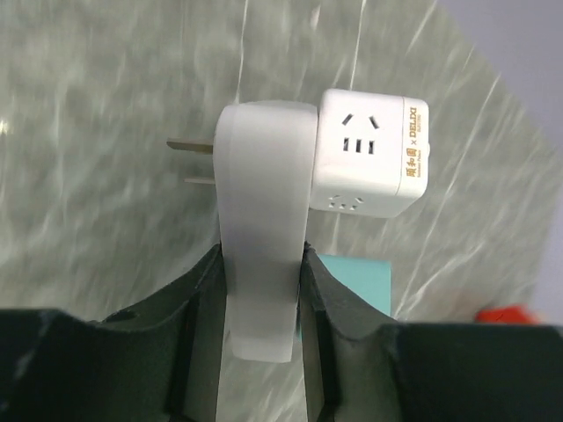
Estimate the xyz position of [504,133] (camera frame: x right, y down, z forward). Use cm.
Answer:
(28.9, -10.3, 44.0)

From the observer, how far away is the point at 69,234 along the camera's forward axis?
0.171 meters

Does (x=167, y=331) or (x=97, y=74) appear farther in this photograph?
(x=97, y=74)

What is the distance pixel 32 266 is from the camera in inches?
6.44

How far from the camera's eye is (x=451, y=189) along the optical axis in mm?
381

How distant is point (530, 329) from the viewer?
33mm

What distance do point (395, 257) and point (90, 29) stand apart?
0.981ft

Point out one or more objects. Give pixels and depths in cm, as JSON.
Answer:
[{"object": "teal box", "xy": [356, 281], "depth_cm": 16.3}, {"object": "white cube socket", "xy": [369, 154], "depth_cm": 15.1}]

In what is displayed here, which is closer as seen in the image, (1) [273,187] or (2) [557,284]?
(1) [273,187]

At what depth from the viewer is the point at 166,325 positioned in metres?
0.067

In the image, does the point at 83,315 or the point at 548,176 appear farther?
the point at 548,176

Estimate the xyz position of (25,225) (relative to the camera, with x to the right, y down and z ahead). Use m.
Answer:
(-0.120, 0.006, 0.159)

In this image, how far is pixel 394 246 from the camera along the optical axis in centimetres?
33.4

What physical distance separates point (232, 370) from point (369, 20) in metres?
0.284

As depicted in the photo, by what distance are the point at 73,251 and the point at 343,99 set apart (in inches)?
5.95

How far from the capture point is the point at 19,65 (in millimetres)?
150

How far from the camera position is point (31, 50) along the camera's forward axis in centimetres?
15.1

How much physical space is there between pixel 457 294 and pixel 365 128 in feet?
1.189
